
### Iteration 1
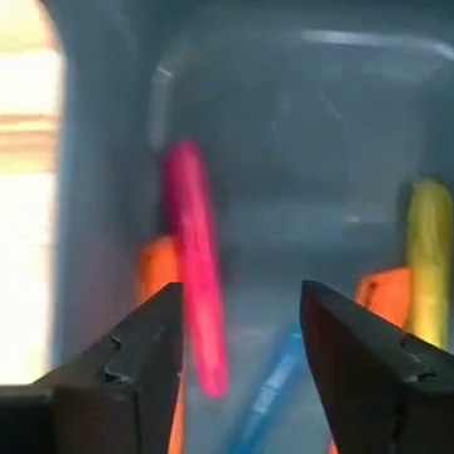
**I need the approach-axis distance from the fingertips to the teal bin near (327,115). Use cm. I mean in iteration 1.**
about 4.9cm

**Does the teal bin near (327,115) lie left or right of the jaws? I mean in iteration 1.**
right


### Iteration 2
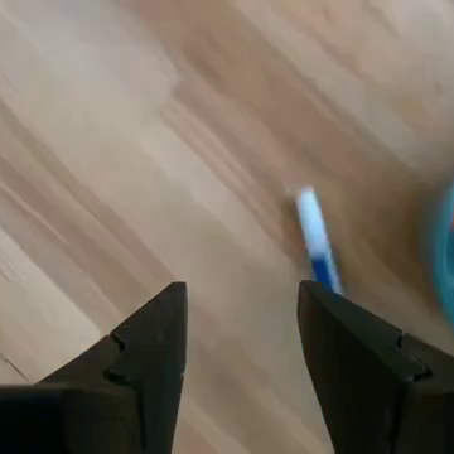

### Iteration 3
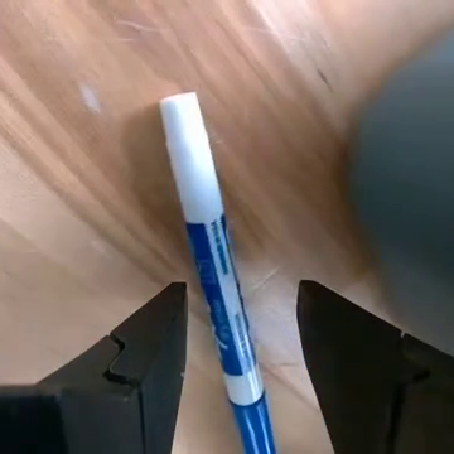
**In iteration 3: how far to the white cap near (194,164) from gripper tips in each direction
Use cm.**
left: 1.4cm; up: 3.4cm; forward: 0.6cm


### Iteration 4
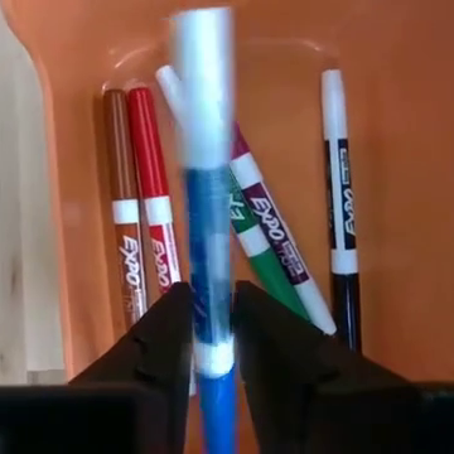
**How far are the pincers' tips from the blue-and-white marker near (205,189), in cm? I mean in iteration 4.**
about 3.1cm

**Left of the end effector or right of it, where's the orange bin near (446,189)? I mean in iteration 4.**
right

